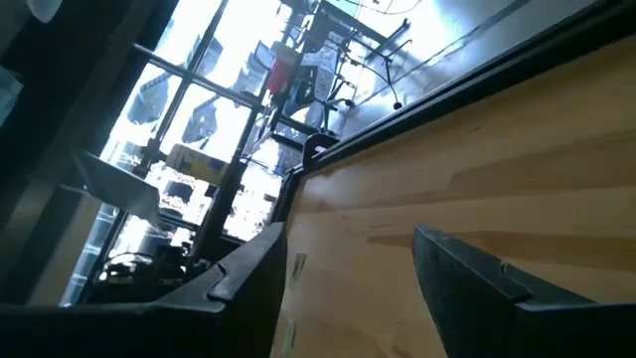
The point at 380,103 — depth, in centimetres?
233.3
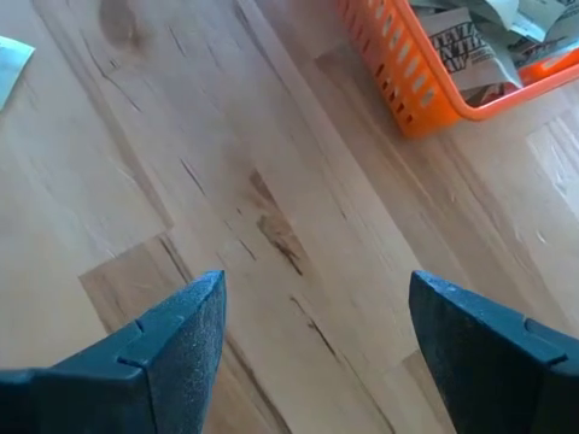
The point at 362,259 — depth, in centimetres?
18.0
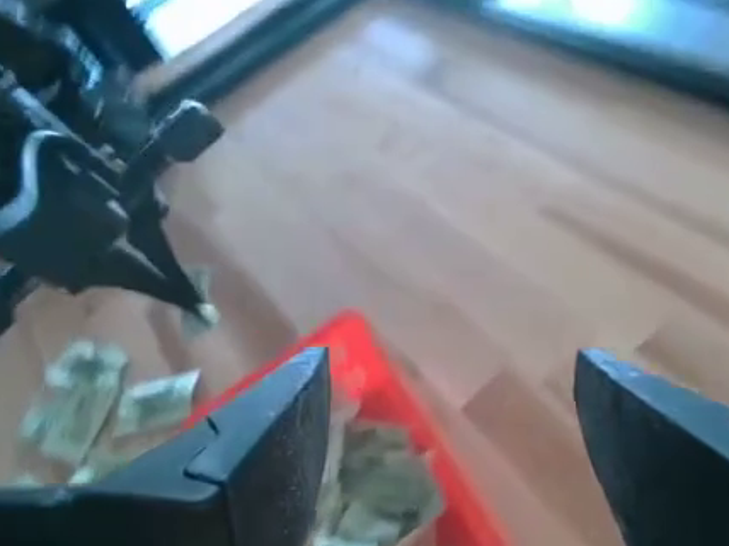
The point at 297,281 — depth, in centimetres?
42.0
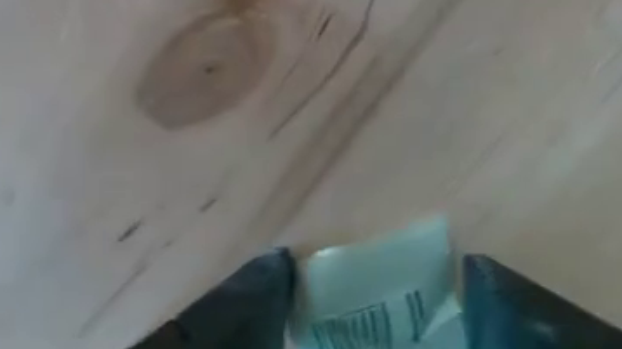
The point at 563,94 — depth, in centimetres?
9.4
